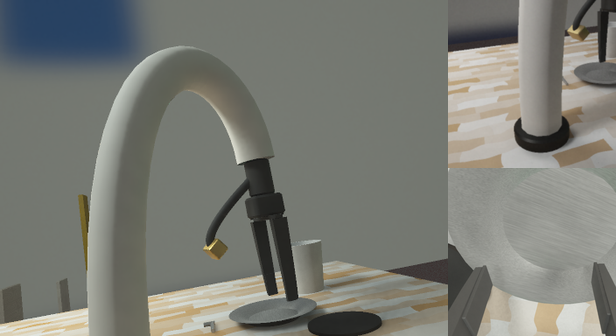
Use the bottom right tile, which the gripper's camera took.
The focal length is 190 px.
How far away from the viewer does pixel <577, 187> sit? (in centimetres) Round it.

11 cm

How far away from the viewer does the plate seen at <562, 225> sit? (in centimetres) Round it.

13 cm

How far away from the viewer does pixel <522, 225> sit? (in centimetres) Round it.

13 cm

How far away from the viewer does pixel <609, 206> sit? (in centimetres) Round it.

11 cm

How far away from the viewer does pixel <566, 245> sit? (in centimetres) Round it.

14 cm

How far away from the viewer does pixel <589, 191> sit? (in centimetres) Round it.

11 cm

